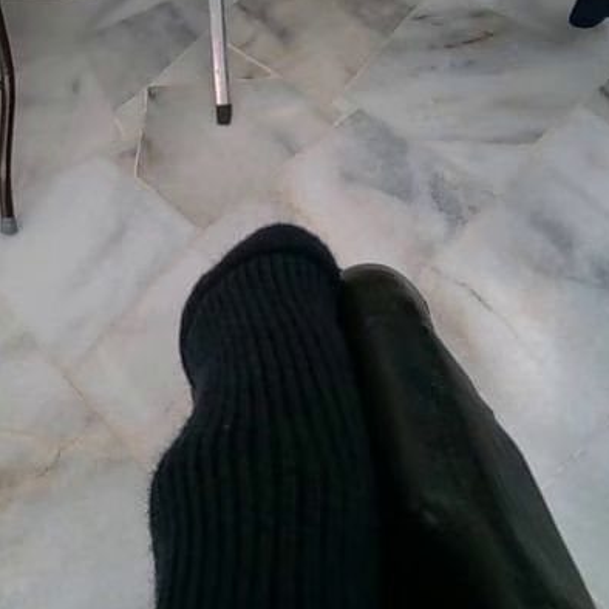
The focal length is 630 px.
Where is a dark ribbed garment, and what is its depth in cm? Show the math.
Location: (291, 410)
Endpoints: (181, 432), (365, 429)
Apparent span = √((365 − 181)² + (432 − 429)²) = 184 px
Physical span ≈ 1.9 cm
Distance from the camera = focal length × physical span / apparent span = 630 × 1.9 / 184 = 6.5 cm
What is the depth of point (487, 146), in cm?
90.8
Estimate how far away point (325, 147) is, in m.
0.958
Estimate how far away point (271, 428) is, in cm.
6.1
